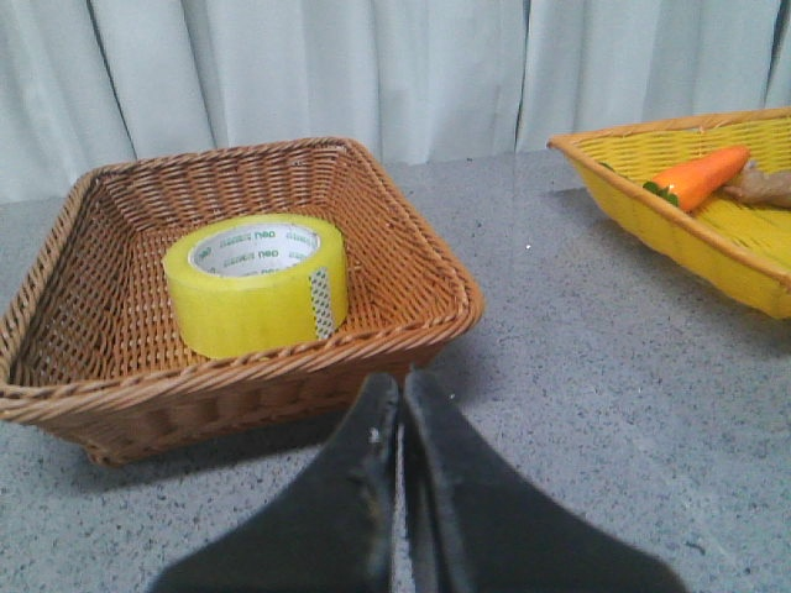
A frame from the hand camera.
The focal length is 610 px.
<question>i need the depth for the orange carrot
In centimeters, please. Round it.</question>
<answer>51</answer>
